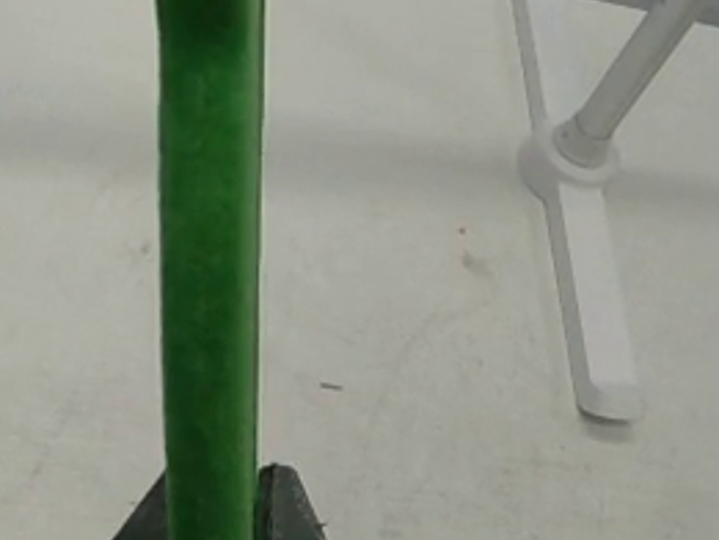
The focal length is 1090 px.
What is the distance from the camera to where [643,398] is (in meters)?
0.60

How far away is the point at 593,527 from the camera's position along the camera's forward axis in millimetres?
570

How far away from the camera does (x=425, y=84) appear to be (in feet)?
2.36

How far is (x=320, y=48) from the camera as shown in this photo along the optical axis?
710 millimetres

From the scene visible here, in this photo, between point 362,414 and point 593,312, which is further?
point 593,312

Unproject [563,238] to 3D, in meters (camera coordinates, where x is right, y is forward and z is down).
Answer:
(0.120, 0.660, -0.018)

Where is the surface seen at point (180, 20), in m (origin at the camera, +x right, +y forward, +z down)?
(-0.012, 0.070, -0.016)

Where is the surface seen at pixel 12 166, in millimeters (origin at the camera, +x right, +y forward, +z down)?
(-189, 584, -56)

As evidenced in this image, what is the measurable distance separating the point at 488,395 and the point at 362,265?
0.10 m

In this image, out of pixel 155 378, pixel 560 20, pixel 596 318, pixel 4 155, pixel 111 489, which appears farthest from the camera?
pixel 560 20

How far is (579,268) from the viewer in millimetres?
644

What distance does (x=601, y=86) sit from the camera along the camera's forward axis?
64.9 centimetres

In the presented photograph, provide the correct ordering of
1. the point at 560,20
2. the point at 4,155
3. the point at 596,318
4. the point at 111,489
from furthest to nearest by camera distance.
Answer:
the point at 560,20 > the point at 596,318 > the point at 4,155 > the point at 111,489

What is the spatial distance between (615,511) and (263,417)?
0.20 m

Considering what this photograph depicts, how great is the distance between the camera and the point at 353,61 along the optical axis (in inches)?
27.98

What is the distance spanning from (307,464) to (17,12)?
0.33 meters

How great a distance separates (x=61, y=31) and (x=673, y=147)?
410 millimetres

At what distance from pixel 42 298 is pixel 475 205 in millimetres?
270

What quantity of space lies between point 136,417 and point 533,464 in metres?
0.21

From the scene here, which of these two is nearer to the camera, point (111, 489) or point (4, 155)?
point (111, 489)

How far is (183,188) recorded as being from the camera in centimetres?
7.4

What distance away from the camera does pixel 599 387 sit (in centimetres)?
59.9

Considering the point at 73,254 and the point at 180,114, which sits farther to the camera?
the point at 73,254
